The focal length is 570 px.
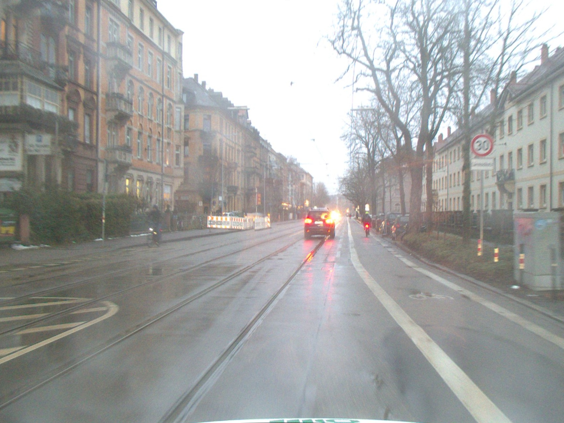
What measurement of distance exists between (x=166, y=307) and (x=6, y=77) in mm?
24851

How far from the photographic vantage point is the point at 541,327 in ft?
25.7

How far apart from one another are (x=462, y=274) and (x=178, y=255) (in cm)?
3771

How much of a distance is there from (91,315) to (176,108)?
54.4 m

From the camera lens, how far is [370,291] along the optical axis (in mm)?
11019

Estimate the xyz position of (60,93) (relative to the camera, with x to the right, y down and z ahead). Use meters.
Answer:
(-12.75, -6.45, 32.73)

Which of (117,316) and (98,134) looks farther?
(98,134)

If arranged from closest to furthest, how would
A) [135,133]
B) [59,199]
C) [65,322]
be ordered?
[65,322] < [59,199] < [135,133]

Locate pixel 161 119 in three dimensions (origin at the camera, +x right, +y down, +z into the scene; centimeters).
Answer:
(-1192, -871, 5655)

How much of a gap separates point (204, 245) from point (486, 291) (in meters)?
40.6

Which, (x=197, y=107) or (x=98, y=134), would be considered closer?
(x=98, y=134)

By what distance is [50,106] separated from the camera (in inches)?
1257

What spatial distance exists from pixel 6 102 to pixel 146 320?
25515 millimetres

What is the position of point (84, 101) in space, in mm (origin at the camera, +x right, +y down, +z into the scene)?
(-13880, -7355, 39950)

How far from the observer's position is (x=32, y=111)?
28.8m

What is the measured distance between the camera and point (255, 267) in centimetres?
5064

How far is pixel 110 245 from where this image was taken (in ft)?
82.4

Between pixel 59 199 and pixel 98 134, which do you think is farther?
pixel 98 134

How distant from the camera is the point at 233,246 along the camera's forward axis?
5071 centimetres

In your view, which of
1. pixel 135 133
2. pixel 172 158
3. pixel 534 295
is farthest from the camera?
pixel 172 158

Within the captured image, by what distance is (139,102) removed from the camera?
1982 inches

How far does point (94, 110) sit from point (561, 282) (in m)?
36.3

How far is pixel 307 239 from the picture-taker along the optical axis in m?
34.0
